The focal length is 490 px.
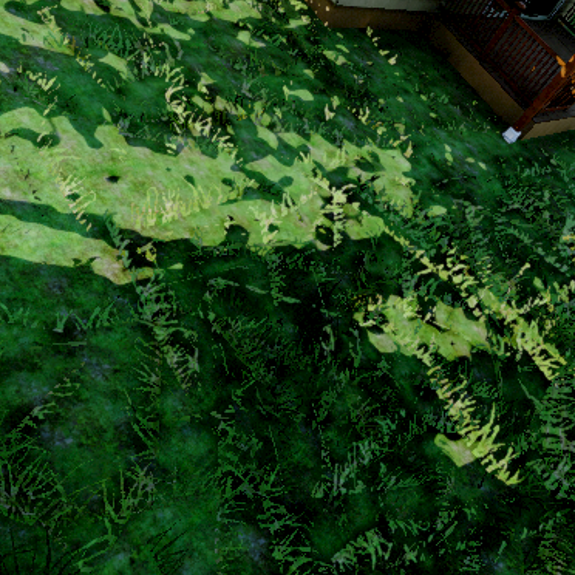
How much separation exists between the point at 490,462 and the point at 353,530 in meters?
1.64

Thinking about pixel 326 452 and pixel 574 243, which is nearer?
pixel 326 452

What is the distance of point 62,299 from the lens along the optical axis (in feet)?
13.4

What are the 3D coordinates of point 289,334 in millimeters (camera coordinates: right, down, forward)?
(35, 445, 4621)

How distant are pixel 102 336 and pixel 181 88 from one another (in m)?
3.41

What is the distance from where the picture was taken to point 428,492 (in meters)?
4.20

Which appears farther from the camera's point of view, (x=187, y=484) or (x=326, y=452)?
(x=326, y=452)

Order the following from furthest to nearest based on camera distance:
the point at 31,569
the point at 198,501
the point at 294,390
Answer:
the point at 294,390 → the point at 198,501 → the point at 31,569

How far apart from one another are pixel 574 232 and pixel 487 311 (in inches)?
116

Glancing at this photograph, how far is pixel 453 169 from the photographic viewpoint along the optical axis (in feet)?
23.6

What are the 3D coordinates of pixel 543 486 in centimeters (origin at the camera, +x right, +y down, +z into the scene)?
(251, 195, 463)

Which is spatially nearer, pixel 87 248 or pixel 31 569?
pixel 31 569

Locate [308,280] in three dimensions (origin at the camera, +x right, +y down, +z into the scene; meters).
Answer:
(0.23, -0.07, 5.06)

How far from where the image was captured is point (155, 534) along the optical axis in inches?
133

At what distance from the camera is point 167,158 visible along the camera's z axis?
5.33 m

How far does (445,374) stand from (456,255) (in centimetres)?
179

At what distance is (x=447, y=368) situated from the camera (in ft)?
16.5

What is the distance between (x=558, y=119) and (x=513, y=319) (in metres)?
4.93

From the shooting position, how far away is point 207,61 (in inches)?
257

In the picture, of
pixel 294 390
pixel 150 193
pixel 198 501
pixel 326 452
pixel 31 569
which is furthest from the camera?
pixel 150 193

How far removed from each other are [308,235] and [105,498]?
3.19 metres

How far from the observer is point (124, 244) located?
4.44m

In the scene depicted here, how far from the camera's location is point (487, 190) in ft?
23.6
